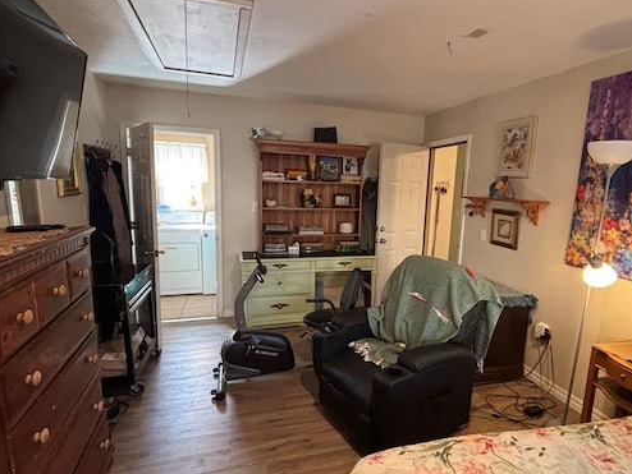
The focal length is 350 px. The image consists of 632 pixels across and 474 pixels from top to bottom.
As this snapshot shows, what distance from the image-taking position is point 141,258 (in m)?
3.52

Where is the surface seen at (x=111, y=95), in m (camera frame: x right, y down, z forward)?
(-2.00, -1.41, 3.66)

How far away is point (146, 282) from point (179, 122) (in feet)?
5.84

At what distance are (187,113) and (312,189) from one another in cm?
158

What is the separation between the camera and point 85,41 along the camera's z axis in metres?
2.47

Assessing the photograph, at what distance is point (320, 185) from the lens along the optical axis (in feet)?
14.2

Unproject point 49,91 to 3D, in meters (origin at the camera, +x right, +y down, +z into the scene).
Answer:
(-1.05, -0.58, 1.49)

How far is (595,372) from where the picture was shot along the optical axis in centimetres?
196

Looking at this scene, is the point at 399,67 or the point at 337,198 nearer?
the point at 399,67

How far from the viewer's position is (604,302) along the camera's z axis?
2.21 meters

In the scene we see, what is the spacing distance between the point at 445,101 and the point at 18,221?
3.68 m

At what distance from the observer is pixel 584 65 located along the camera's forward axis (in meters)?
2.34

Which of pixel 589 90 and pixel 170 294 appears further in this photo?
pixel 170 294

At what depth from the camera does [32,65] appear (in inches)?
54.0

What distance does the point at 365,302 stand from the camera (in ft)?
14.4

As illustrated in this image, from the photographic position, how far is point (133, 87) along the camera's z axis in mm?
3685

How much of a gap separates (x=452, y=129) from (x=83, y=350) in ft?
12.6

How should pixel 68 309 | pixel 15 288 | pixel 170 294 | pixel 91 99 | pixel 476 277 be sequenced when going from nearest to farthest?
pixel 15 288 → pixel 68 309 → pixel 476 277 → pixel 91 99 → pixel 170 294

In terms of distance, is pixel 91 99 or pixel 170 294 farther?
pixel 170 294

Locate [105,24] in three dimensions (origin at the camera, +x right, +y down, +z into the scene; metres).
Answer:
(-1.23, -1.26, 2.20)

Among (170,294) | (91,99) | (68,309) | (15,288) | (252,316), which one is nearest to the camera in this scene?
(15,288)

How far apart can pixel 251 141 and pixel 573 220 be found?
3199mm

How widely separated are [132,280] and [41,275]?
4.72 ft
